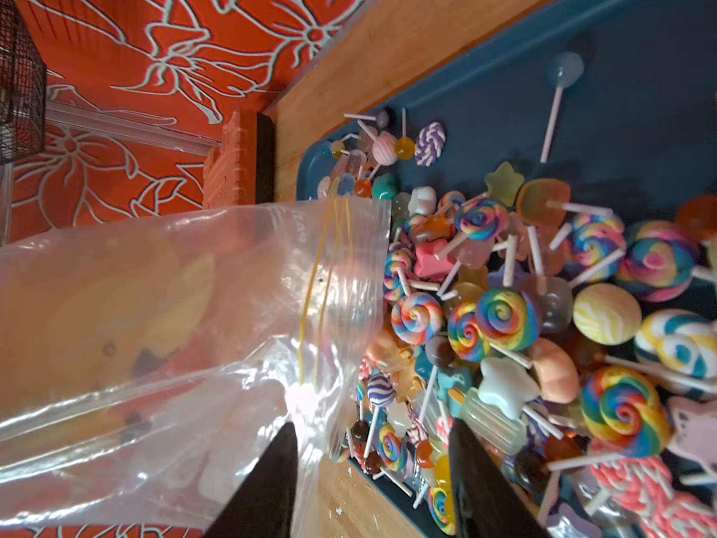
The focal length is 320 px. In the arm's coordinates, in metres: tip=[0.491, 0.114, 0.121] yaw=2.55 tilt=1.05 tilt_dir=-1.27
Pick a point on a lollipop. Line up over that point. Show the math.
Lollipop: pixel (662, 255)
Where the gripper would land: (500, 398)
Offset right in the picture ~ 0.050 m
Offset up in the picture ~ 0.053 m
Picture right, in the arm's axes = (cos(yaw), sin(yaw)) = (cos(2.55), sin(2.55)) = (-0.830, 0.558)
Picture up, in the arm's axes = (-sin(yaw), cos(yaw)) = (-0.558, -0.830)
Move = offset right * picture right + offset up * picture up = 0.050 * (-0.830, 0.558) + 0.053 * (-0.558, -0.830) = (-0.071, -0.016) m
Goal = tip + move = (0.491, 0.114) + (-0.071, -0.016) = (0.420, 0.098) m
Distance to move = sqrt((-0.071)**2 + (-0.016)**2) = 0.073 m
Lined up before moving (within 0.02 m)? 0.073 >= 0.02, so no
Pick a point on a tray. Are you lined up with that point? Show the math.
Tray: pixel (668, 37)
Where the gripper would land: (500, 398)
Offset right in the picture ~ 0.056 m
Offset up in the picture ~ 0.129 m
Picture right, in the arm's axes = (cos(yaw), sin(yaw)) = (cos(2.55), sin(2.55)) = (-0.830, 0.558)
Picture up, in the arm's axes = (-sin(yaw), cos(yaw)) = (-0.558, -0.830)
Move = offset right * picture right + offset up * picture up = 0.056 * (-0.830, 0.558) + 0.129 * (-0.558, -0.830) = (-0.118, -0.076) m
Goal = tip + move = (0.491, 0.114) + (-0.118, -0.076) = (0.373, 0.038) m
Distance to move = sqrt((-0.118)**2 + (-0.076)**2) = 0.140 m
Lined up (within 0.02 m)? 0.140 >= 0.02, so no
